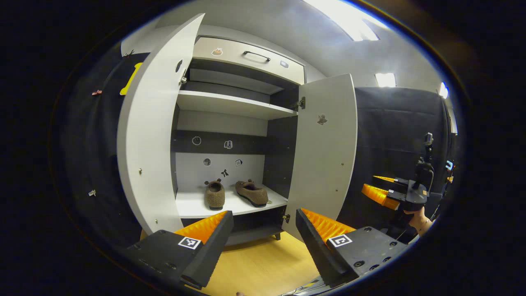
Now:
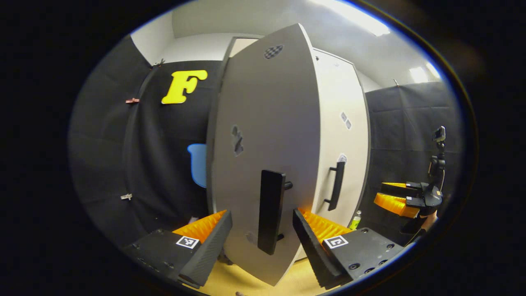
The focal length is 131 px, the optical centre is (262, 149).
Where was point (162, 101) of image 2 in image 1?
[120, 92]
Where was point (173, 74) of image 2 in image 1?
[136, 65]
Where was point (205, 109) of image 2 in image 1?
hidden
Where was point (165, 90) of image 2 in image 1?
[125, 81]
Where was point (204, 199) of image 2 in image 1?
hidden
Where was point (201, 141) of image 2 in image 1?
hidden
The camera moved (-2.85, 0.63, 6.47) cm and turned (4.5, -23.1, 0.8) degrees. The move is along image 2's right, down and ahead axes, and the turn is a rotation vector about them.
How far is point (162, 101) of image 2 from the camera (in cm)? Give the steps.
Same point in image 1: (120, 92)
Lens distortion: too large to triangulate
Depth ≈ 64.4 cm
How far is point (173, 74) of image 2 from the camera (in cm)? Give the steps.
Same point in image 1: (136, 65)
Lens distortion: too large to triangulate
Depth ≈ 65.3 cm
